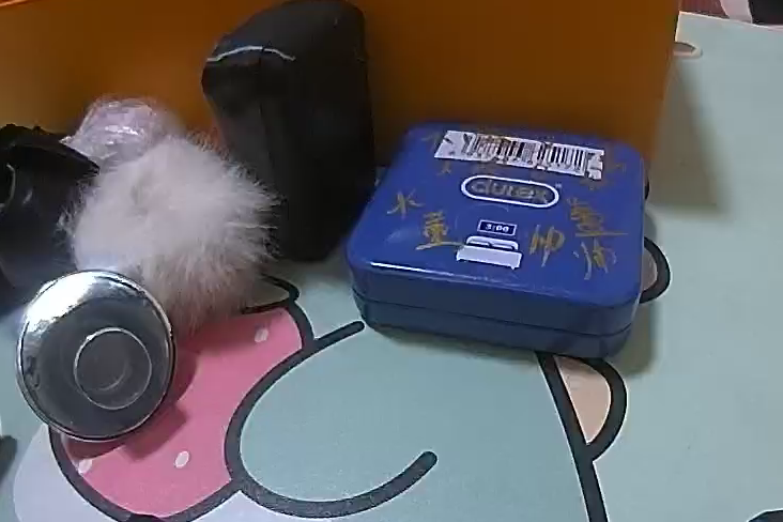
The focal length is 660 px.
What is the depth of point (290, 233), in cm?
15.7
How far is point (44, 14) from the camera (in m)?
0.160
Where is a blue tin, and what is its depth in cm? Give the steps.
Location: (509, 236)
Edges: (359, 216), (650, 256)
Apparent size = sqrt((650 - 359)**2 + (256 - 216)**2) = 294 px
Actual size ~ 6.5 cm
Depth = focal length * actual size / apparent size = 660 * 6.5 / 294 = 14.6 cm
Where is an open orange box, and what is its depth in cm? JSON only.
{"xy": [461, 33], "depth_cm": 15.8}
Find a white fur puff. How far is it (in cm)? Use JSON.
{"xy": [172, 226], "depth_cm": 13.9}
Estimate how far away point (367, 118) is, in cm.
16.1
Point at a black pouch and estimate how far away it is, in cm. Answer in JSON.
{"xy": [295, 119], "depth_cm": 13.6}
